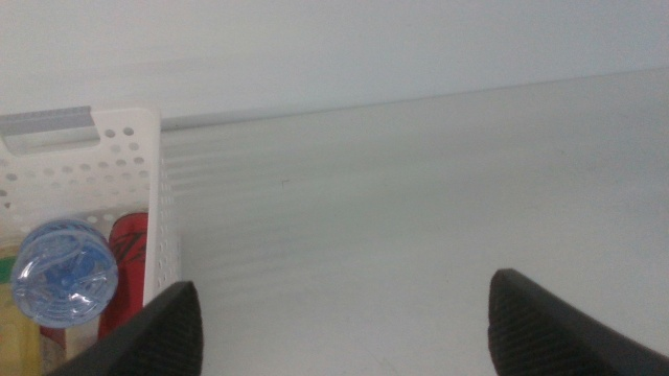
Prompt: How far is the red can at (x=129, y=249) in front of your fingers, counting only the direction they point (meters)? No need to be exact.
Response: 0.24 m.

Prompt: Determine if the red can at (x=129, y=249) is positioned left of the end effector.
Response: Yes.

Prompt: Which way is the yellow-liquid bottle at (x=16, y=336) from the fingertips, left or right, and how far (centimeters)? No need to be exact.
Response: Left: 22 cm.

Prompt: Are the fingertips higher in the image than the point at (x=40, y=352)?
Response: Yes.

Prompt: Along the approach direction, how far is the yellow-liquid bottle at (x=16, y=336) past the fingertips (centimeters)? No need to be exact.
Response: 17 cm.

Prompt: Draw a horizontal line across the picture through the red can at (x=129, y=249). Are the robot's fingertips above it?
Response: No.

